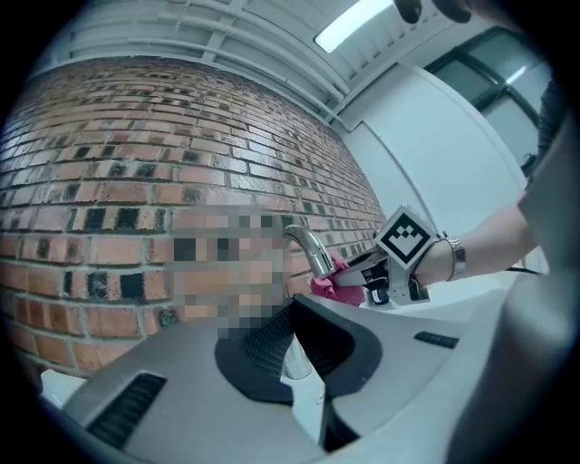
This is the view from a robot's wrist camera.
Please report the distance between the lens and the point at (200,192). Answer in cm. Number only. 27.7
Please report the distance between the lens and the faucet seen at (309,252). Answer in cm. Number only. 14.0
Please report the distance between the lens and the pink cloth seen at (348,294). Answer in cm. Number only. 24.1
Please report the distance between the lens and the point at (309,252). Answer in cm. Number only. 14.0
Please report the distance between the lens and the point at (198,188). Answer in cm. Number only. 27.5
